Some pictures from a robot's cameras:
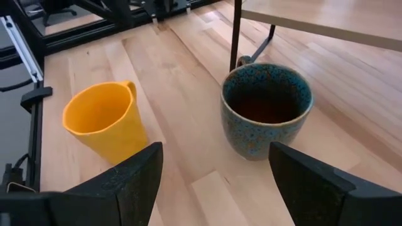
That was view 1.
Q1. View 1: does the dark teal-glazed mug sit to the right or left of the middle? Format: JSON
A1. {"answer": "right"}

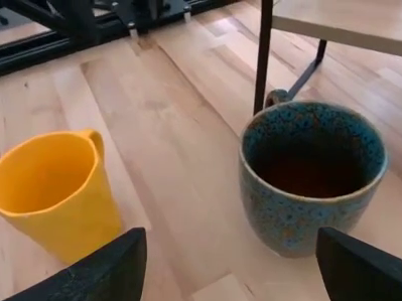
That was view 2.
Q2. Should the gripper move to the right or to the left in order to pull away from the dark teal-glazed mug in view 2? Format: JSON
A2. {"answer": "left"}

